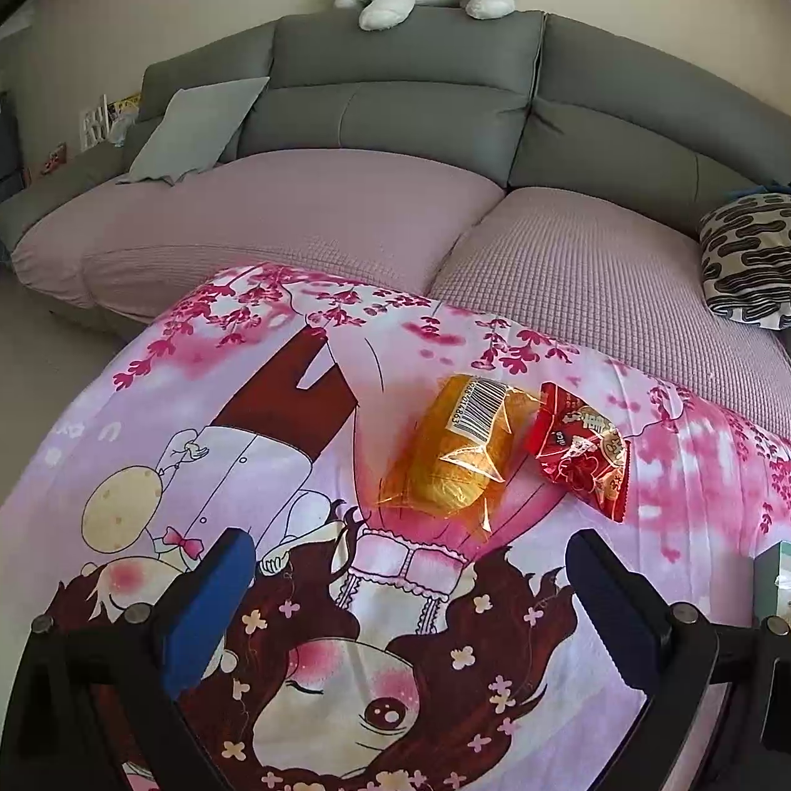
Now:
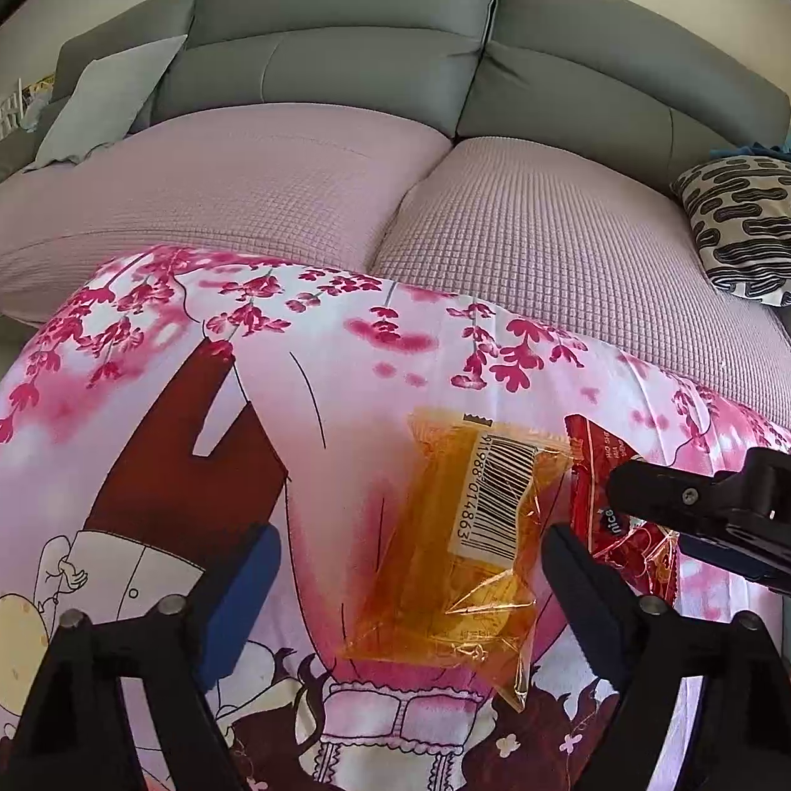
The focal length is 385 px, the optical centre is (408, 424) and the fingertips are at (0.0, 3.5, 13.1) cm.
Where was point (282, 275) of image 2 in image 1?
[361, 291]
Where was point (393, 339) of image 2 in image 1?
[434, 337]
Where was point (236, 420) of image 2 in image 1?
[327, 372]
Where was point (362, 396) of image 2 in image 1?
[409, 366]
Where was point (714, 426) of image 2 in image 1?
[686, 416]
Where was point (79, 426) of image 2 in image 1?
[210, 368]
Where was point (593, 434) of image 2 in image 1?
[559, 394]
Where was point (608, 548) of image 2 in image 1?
[556, 456]
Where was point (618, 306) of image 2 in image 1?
[616, 326]
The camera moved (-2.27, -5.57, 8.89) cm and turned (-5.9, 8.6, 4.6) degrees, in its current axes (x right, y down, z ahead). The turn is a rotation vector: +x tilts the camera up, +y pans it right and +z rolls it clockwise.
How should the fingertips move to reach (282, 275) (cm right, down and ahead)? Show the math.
Match in image 1: (361, 291)
Lens distortion: too large to triangulate
Depth by eye ≈ 22.9 cm
Right of the camera ≈ -8.2 cm
Down from the camera ≈ -9.8 cm
Offset = (right, down, depth) - fingertips = (-8.2, -9.8, 22.9) - (0.0, 3.5, 13.1) = (-8.2, -13.3, 9.8) cm
Is that point where the fingertips would close? no
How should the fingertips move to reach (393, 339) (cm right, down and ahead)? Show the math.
Match in image 1: (434, 337)
Lens distortion: small
Corrected for the turn = (434, 337) rotated by (5.9, -8.6, -4.6) degrees = (367, 294)
Shift in y = 294 - 339 = -45 px
Pixels from centre = 294 - 424 = -130 px
Depth = (focal length · move down - pixels from centre · move ahead) / shift = (385 · (-5.57) - (-130) · 8.89) / (-45) = (-2144.45 - (-1155.7)) / (-45) = -988.75 / (-45) = 22.0 cm
Right of the camera = (x - centre x) · depth / focal length = (393 - 408) · 22.0 / 385 = -0.9 cm
Down from the camera = (y - centre y) · depth / focal length = (339 - 424) · 22.0 / 385 = -4.9 cm
Offset = (right, down, depth) - fingertips = (-0.9, -4.9, 22.0) - (0.0, 3.5, 13.1) = (-0.9, -8.4, 8.9) cm
Is that point where the fingertips would close? no
